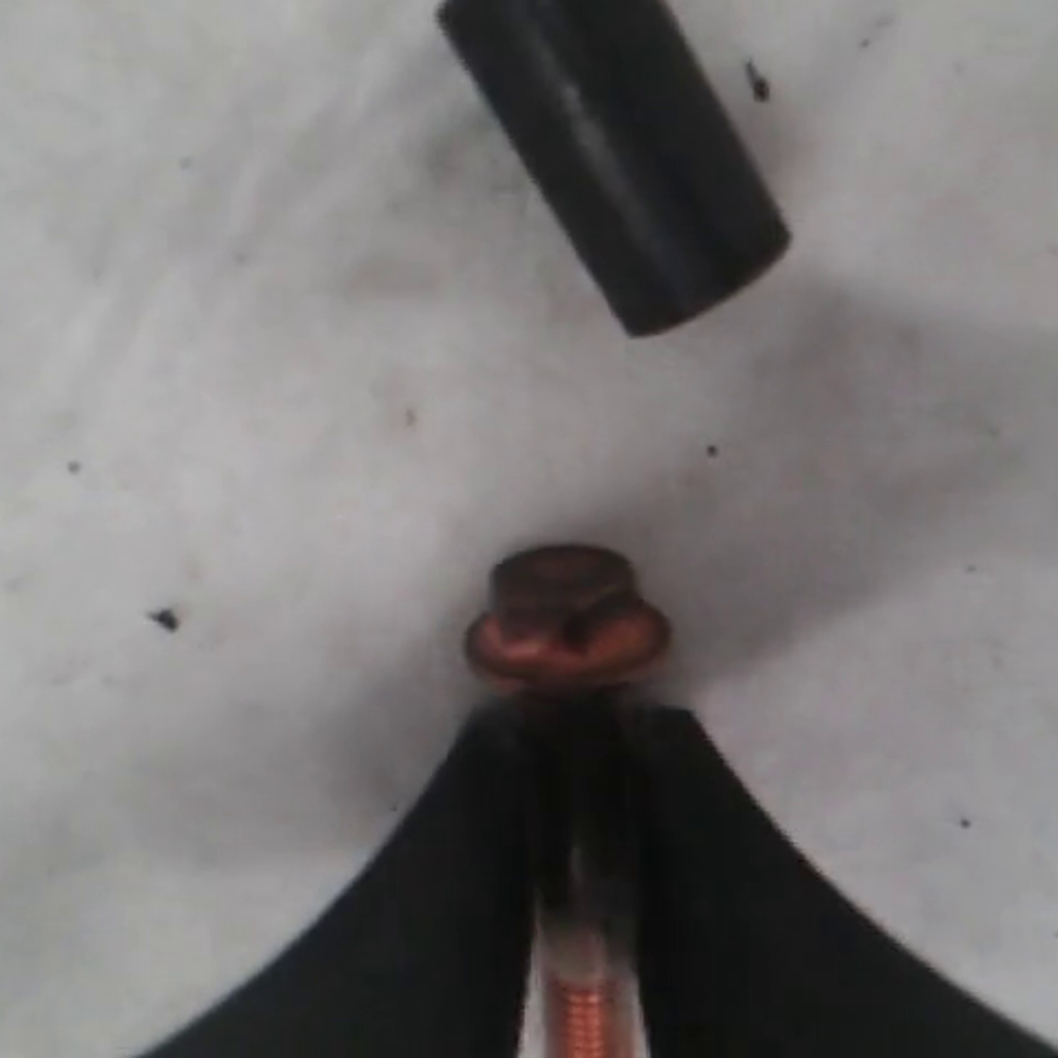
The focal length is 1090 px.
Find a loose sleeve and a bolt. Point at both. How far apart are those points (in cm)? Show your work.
Loose sleeve: pixel (613, 157), depth ≈ 9.7 cm
Bolt: pixel (567, 631), depth ≈ 10.5 cm
Gap across the image ≈ 4.4 cm
Depth gap = 10.5 − 9.7 = 0.8 cm
Straight-line distance = √(gap across the image² + depth gap²) = √(4.4² + 0.8²) = 4.5 cm
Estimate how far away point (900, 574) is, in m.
0.132
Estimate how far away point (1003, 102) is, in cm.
12.0
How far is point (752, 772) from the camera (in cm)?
13.2
